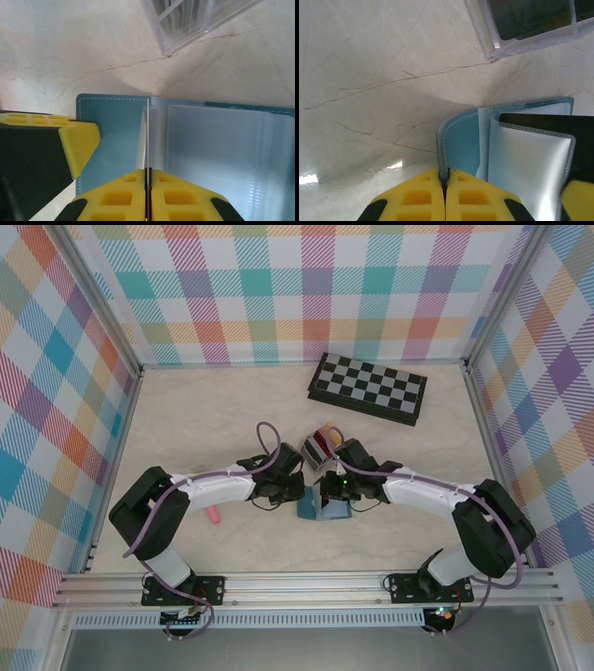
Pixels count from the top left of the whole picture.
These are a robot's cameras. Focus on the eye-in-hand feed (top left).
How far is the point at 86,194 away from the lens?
66 mm

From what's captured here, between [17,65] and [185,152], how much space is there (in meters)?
0.253

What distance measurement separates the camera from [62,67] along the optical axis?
197 mm

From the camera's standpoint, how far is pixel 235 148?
116mm

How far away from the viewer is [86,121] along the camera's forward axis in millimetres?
141

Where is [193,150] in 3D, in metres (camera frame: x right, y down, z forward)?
(0.034, 0.028, 0.128)

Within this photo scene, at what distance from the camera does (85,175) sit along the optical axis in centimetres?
14.8

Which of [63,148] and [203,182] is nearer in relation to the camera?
[63,148]

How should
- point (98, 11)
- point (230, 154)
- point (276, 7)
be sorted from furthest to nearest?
point (98, 11), point (230, 154), point (276, 7)

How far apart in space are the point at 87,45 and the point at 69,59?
3.1 centimetres

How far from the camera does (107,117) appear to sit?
14.0cm

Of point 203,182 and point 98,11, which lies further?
point 98,11

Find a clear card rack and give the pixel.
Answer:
(193, 20)

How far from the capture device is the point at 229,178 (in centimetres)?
12.0

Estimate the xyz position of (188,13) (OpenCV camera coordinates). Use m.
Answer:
(0.022, -0.049, 0.091)

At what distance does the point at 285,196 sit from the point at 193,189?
0.077 m

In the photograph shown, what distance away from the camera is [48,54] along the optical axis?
8.17 inches

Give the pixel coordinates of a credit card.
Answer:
[148, 133]

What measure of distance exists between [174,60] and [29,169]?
0.113m
